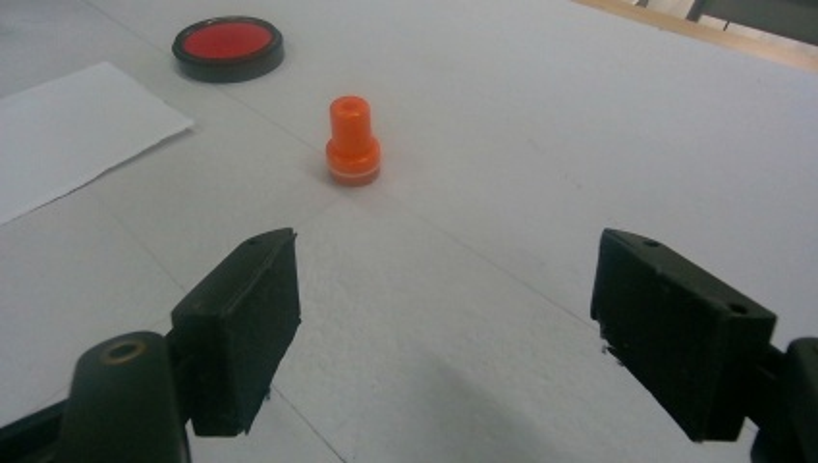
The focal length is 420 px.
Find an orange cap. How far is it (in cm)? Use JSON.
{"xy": [354, 147], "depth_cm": 19.0}
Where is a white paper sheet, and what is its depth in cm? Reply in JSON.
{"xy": [83, 120], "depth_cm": 22.9}
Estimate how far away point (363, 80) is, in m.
0.268
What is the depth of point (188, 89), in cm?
25.4
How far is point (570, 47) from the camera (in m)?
0.312
